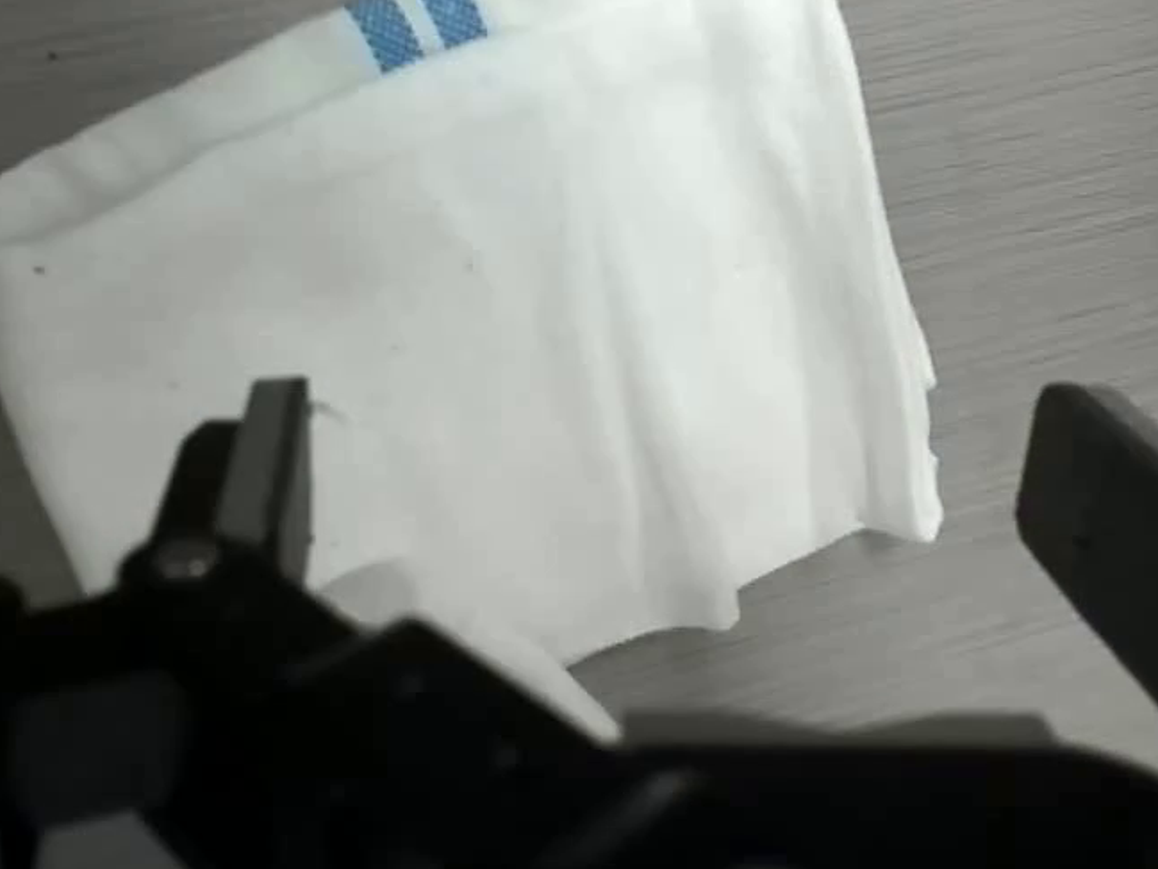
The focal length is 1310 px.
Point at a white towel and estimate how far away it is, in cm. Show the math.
Position in the image: (546, 240)
Endpoints: (330, 17), (626, 637)
Apparent span = sqrt((626 - 330)^2 + (637 - 17)^2) = 687 px
Physical span ≈ 15.5 cm
Distance = focal length * physical span / apparent span = 1310 * 15.5 / 687 = 29.6 cm
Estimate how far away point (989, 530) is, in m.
0.329
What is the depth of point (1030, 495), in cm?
16.1
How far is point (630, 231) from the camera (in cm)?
28.9
